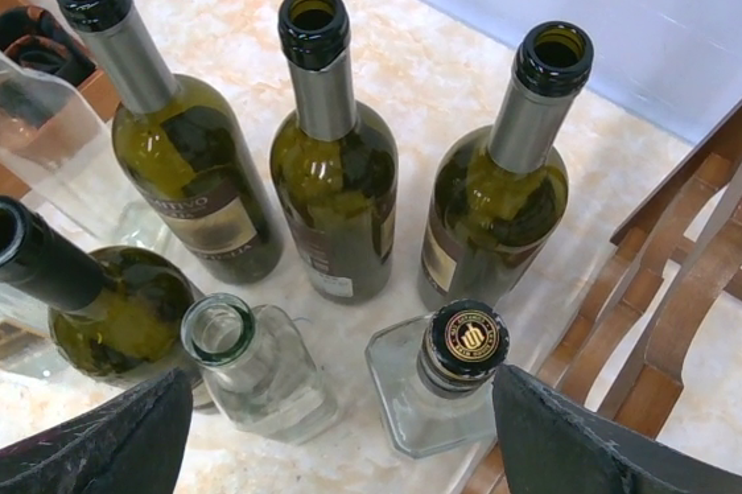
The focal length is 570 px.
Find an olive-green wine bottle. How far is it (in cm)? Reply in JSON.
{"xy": [334, 167], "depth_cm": 30.0}
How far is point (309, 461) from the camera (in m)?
0.455
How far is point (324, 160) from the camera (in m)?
0.298
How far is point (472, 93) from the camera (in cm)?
54.8
